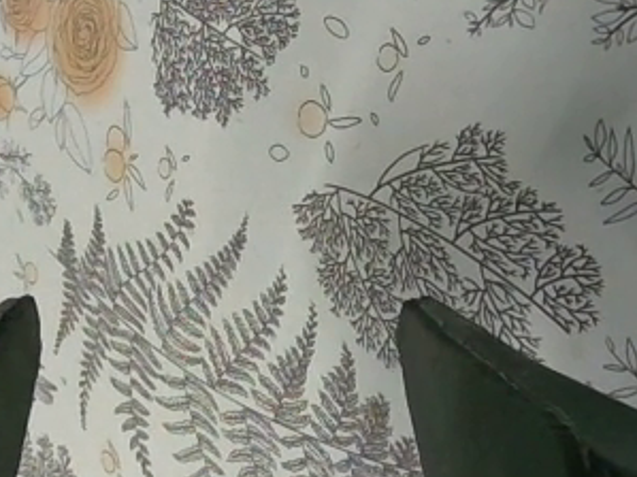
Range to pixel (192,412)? 24.5 centimeters
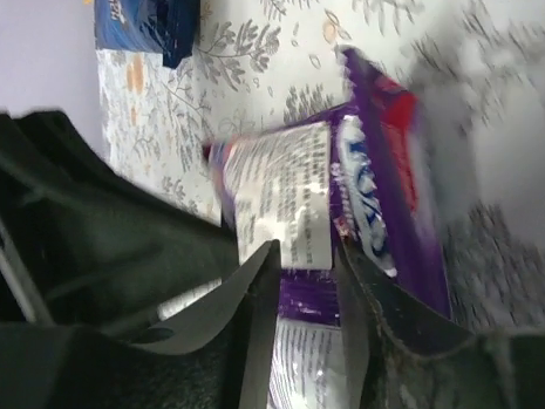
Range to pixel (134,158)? 50.7 centimeters
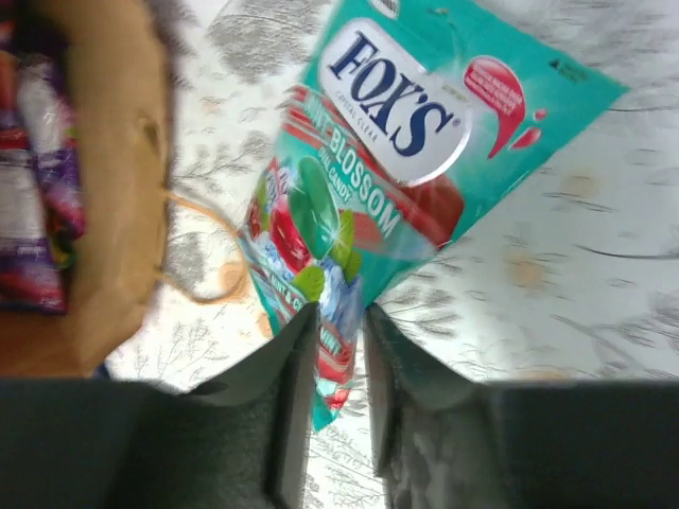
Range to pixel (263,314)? 28.3 centimeters
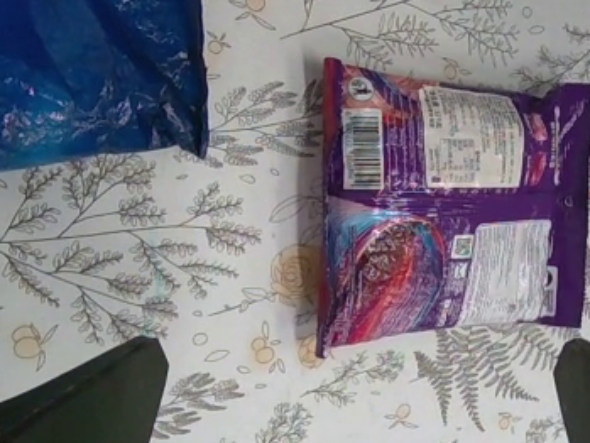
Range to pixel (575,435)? 12.9 centimeters
